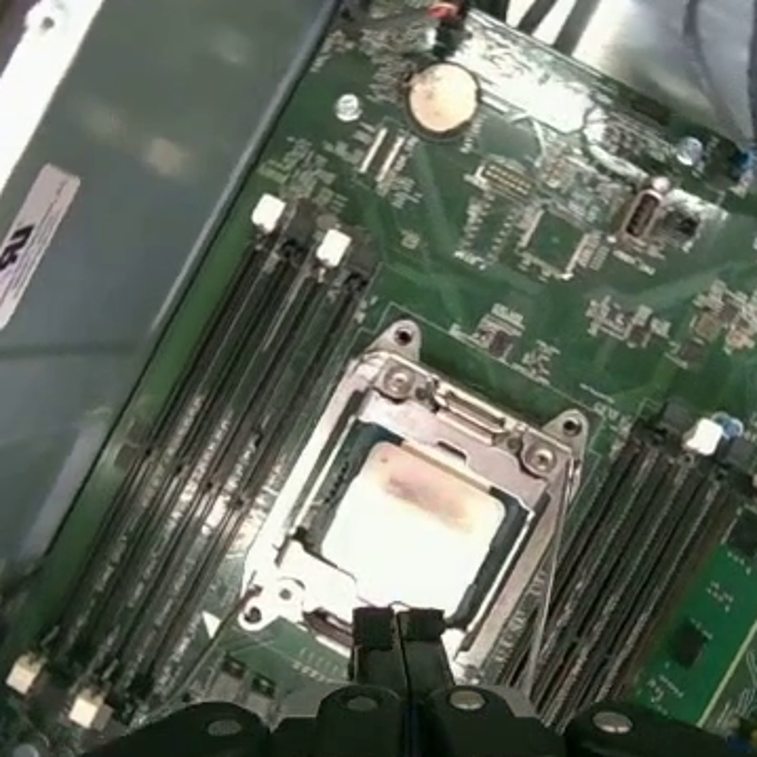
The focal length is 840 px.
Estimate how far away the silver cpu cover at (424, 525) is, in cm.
24.4
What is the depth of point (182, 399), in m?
0.246
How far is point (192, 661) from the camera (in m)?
0.247
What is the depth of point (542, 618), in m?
0.240
